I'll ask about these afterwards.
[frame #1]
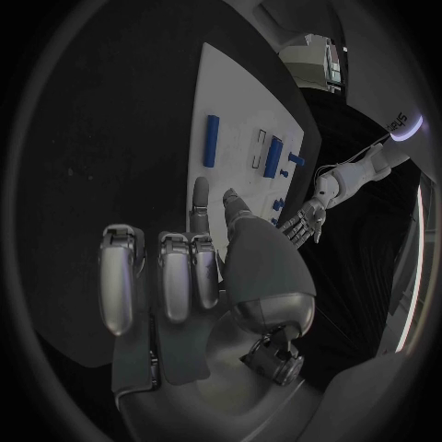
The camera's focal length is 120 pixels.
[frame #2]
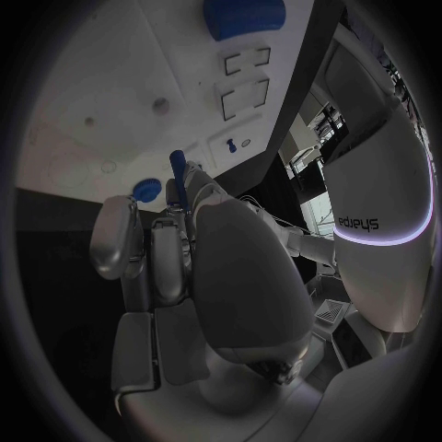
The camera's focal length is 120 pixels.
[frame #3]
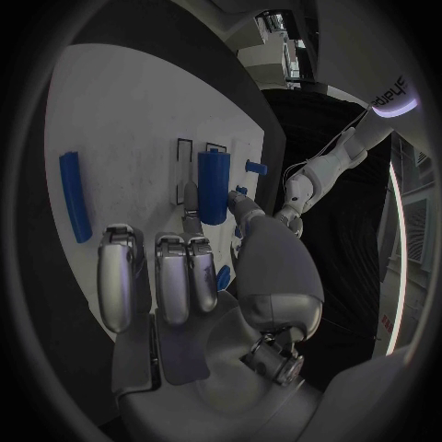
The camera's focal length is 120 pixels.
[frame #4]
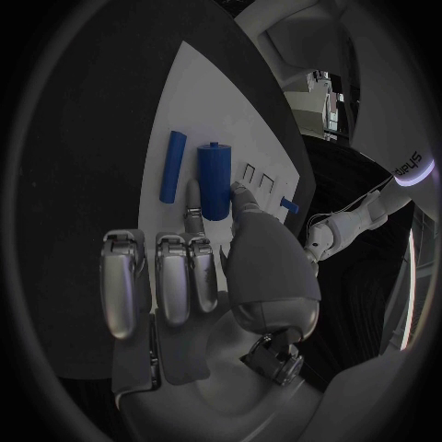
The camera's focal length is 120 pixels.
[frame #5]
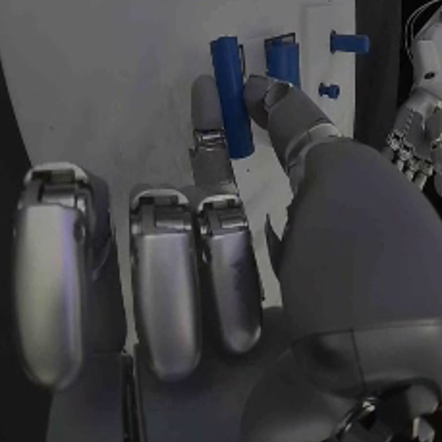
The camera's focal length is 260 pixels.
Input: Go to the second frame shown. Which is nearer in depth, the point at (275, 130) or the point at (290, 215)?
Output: The point at (275, 130)
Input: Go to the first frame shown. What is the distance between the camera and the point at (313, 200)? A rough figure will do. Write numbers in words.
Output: Thirty-nine centimetres
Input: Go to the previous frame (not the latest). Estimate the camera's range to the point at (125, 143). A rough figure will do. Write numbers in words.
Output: Eight centimetres
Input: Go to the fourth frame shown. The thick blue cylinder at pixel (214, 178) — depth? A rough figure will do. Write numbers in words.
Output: Eleven centimetres
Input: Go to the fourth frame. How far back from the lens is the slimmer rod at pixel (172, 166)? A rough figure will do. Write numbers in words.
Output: Nine centimetres
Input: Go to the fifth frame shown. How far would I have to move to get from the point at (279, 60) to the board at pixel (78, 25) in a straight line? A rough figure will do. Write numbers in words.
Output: Thirteen centimetres
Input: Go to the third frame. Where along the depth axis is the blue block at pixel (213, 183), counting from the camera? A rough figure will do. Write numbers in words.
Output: Twelve centimetres
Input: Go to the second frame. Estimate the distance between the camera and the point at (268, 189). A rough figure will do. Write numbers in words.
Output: One hundred forty-seven centimetres
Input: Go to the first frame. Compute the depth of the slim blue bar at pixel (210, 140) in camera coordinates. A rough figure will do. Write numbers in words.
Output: Thirteen centimetres
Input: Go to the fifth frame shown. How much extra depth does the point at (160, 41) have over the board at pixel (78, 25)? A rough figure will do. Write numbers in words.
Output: Three centimetres
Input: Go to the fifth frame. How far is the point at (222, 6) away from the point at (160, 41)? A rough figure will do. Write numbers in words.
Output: Five centimetres
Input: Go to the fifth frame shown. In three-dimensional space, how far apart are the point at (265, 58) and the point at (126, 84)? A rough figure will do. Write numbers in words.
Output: Ten centimetres
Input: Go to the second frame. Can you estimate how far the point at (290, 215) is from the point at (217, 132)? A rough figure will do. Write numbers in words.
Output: One hundred fifty-three centimetres
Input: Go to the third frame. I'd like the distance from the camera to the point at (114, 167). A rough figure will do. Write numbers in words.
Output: Eight centimetres
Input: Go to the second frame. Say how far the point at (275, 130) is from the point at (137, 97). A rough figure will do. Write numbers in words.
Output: Thirty-one centimetres
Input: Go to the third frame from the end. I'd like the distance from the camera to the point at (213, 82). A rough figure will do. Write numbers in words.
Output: Thirteen centimetres
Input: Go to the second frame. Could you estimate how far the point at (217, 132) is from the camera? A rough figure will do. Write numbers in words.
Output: Nineteen centimetres
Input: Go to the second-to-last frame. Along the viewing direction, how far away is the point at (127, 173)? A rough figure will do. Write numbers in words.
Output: Nine centimetres
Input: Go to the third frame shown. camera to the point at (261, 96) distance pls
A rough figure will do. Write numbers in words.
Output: Twenty-four centimetres
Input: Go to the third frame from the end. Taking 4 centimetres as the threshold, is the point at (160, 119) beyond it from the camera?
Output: Yes
